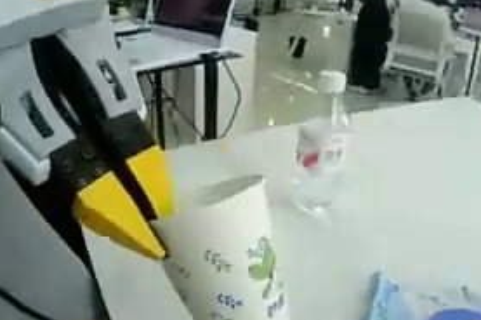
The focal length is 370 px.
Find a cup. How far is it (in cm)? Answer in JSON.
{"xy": [224, 261], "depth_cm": 16.4}
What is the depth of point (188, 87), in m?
1.809
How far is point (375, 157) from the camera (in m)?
0.638
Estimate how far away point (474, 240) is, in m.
0.431
